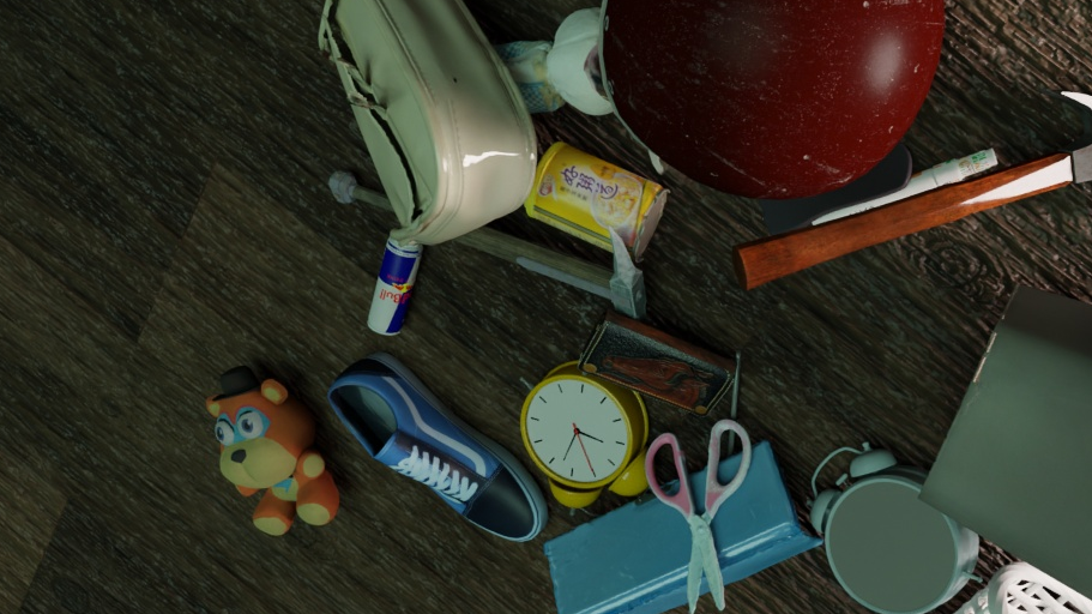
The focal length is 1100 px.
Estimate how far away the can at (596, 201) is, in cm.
90.3
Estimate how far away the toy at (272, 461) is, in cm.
110.3
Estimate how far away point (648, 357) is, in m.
0.93
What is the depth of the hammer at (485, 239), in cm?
94.6
